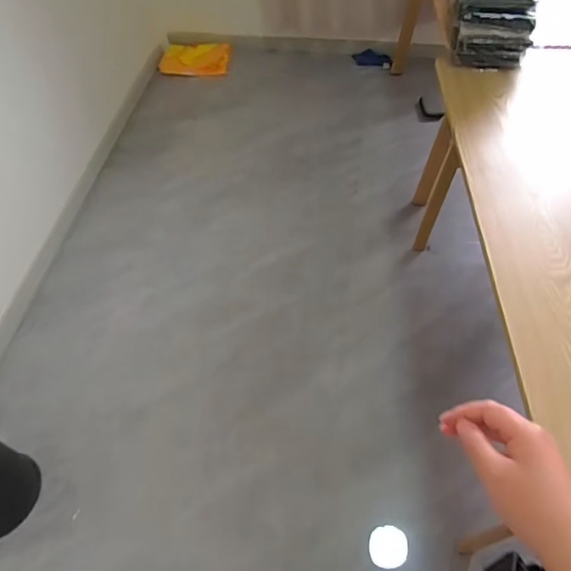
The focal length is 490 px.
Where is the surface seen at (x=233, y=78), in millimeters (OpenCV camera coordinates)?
(-273, -1114, 2670)

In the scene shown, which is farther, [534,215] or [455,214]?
[455,214]

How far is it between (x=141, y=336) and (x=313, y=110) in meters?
1.424

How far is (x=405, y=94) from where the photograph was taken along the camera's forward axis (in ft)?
7.929

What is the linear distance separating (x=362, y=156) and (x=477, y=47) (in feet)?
3.255

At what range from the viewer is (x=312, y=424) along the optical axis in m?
1.395

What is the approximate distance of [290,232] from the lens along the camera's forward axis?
1849mm

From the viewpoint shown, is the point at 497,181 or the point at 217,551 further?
the point at 217,551

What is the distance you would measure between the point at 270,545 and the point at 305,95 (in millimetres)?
2062

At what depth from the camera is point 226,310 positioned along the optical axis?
65.28 inches

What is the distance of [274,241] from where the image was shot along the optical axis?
1.818m

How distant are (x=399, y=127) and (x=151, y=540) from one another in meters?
1.908

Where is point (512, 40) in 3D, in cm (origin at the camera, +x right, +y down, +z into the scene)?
(56.2, -60.9, 116.2)

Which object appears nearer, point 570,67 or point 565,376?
point 565,376

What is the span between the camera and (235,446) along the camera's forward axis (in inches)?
56.37

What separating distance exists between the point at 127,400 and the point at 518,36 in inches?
58.35

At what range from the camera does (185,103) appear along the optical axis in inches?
98.85

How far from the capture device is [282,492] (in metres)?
1.340

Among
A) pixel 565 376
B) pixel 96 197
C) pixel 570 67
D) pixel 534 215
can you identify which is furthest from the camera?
pixel 96 197

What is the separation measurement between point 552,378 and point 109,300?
145.1cm

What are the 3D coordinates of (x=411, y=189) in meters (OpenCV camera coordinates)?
(0.537, -0.406, 2.038)

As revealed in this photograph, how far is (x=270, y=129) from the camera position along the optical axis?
2365 millimetres

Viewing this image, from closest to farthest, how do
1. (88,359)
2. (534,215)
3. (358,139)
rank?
(534,215), (88,359), (358,139)
